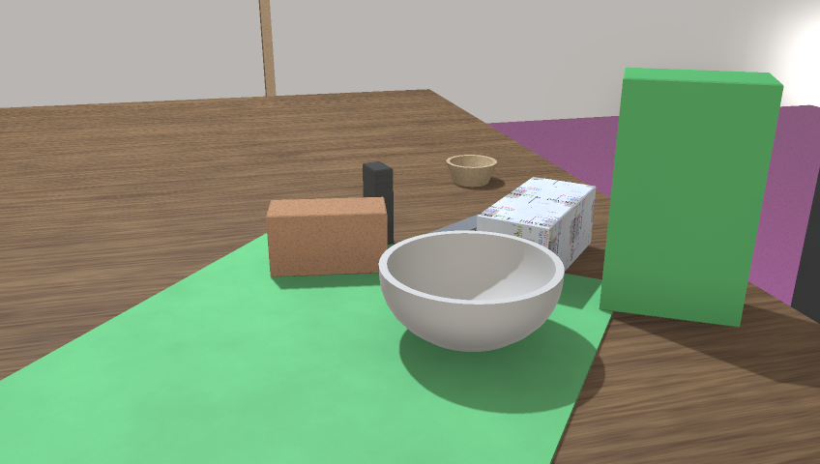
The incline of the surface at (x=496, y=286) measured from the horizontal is 48 degrees.
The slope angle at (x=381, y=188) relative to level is 90 degrees.
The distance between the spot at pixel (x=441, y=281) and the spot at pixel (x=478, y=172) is 11.1 inches.
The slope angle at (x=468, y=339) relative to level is 59 degrees.
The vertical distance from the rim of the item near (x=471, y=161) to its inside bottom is 0.7 inches.
